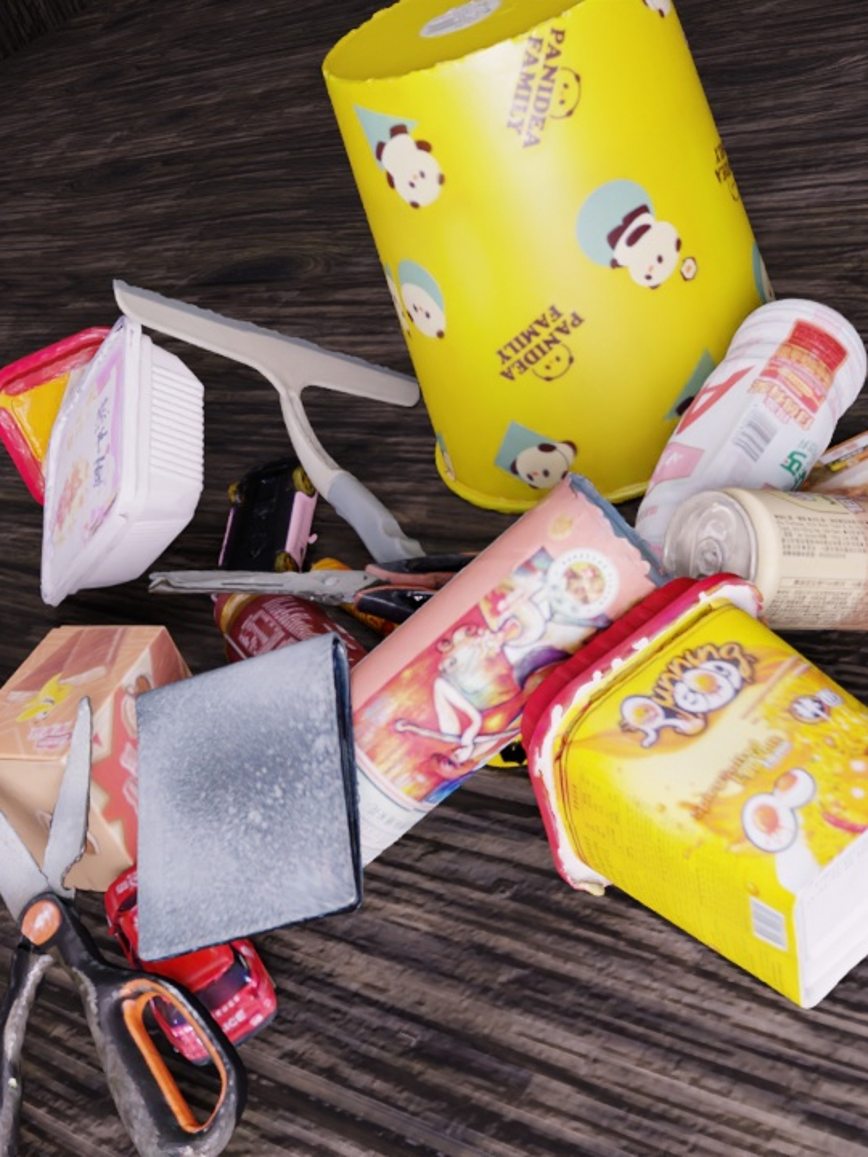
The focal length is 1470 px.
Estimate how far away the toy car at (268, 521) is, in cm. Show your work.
Opposite edges: (282, 457), (282, 571)
Actual size ~ 6.9 cm
Size in the image = 571 - 457 = 114 px
Distance = focal length * actual size / size in the image = 1470 * 6.9 / 114 = 89.0 cm
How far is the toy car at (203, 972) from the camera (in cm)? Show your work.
Opposite edges: (113, 883), (209, 1061)
Actual size ~ 8.8 cm
Size in the image = sqrt((209 - 113)**2 + (1061 - 883)**2) = 202 px
Distance = focal length * actual size / size in the image = 1470 * 8.8 / 202 = 64.0 cm
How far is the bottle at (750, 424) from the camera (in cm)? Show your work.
Opposite edges: (819, 303), (657, 550)
Actual size ~ 14.0 cm
Size in the image = sqrt((819 - 657)**2 + (550 - 303)**2) = 295 px
Distance = focal length * actual size / size in the image = 1470 * 14.0 / 295 = 69.8 cm
